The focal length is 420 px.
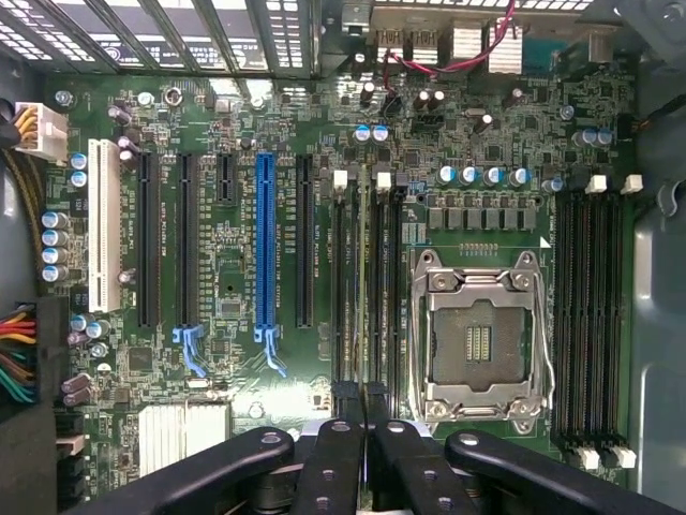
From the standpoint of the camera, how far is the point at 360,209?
0.225 metres

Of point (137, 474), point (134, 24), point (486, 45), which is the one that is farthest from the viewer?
point (137, 474)

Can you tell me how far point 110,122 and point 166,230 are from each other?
6.4 cm

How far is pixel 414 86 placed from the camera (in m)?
0.230

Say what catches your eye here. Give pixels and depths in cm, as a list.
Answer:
- ram (362,275): 22.8 cm
- processor socket (479,338): 23.3 cm

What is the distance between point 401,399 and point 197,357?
113 millimetres

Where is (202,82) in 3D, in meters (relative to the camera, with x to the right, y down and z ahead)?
(-0.075, -0.096, 0.224)

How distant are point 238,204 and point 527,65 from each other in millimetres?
176

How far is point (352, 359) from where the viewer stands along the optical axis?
0.755 ft

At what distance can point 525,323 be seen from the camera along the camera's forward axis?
23.4cm

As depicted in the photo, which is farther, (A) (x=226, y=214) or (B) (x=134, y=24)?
(A) (x=226, y=214)

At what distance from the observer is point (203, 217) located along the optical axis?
0.226 meters

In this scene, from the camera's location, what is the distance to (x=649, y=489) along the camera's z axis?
234 mm

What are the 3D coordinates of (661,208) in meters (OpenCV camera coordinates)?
(0.171, -0.029, 0.223)

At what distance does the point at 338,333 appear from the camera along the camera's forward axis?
0.229m

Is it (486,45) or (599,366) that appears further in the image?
(599,366)

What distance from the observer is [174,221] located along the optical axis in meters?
0.224

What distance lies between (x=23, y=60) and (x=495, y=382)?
29.5 cm
